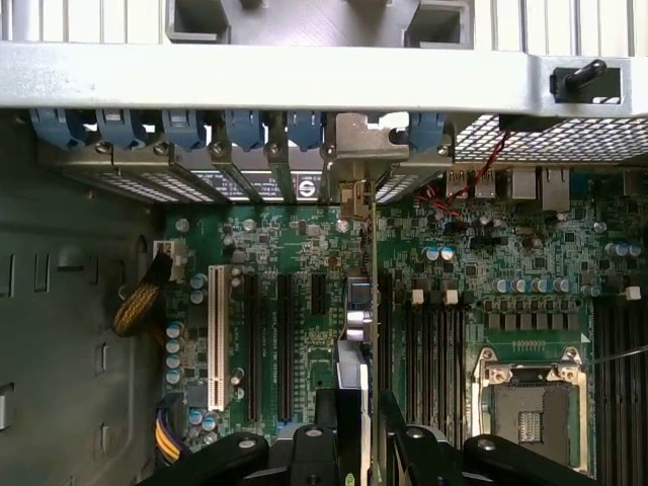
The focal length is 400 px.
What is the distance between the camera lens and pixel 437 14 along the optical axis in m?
0.244

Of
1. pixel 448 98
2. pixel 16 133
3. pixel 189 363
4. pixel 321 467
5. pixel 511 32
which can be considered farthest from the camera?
pixel 511 32

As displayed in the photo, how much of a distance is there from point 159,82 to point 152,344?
182mm

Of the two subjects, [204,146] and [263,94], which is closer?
[263,94]

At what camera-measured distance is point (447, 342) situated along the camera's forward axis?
24.9 cm

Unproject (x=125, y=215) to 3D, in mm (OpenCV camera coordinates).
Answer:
(-105, -17, 209)

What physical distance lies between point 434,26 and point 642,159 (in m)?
0.144

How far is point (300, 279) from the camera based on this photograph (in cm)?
25.2

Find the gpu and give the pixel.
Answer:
(371, 304)

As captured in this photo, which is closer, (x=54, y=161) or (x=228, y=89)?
(x=228, y=89)

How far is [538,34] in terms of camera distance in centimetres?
28.7

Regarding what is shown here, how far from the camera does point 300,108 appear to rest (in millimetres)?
103

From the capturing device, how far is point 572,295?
0.258 meters

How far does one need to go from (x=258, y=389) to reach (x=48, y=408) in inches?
4.74

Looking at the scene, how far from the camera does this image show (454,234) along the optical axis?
25.3cm

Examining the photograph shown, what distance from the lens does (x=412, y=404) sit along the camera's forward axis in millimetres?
250

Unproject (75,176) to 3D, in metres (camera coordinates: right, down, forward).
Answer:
(-0.096, -0.028, 0.153)

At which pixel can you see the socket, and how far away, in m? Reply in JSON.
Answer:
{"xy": [533, 405], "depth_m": 0.252}

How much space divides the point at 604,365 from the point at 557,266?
0.069 meters
